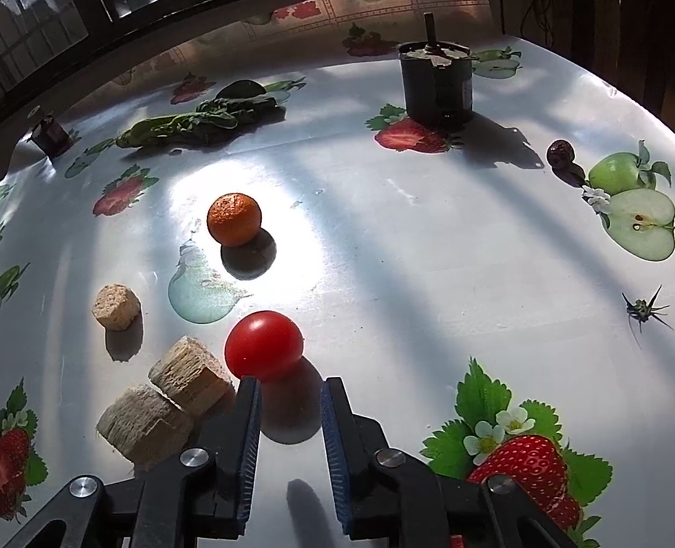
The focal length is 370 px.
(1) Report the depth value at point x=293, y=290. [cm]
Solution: About 18.2 cm
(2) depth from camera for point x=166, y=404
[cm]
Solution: About 12.3 cm
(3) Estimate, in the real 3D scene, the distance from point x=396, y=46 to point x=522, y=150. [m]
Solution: About 0.289 m
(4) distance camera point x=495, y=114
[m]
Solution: About 0.273 m
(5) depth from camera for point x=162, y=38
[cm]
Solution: About 90.9 cm
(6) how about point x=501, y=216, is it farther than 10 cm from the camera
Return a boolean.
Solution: True
